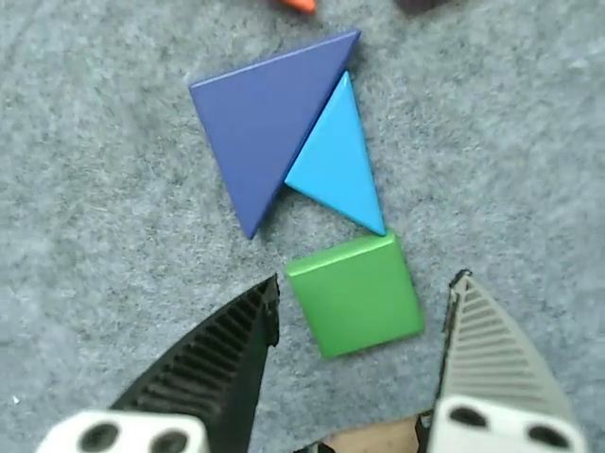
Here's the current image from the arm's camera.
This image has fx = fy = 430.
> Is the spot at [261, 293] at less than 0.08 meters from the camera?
No.
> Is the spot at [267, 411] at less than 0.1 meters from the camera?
No.
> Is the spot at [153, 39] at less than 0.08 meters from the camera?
No.
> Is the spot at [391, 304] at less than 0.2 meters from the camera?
Yes.
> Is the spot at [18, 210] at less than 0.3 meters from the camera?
Yes.
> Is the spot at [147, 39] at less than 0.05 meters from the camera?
No.
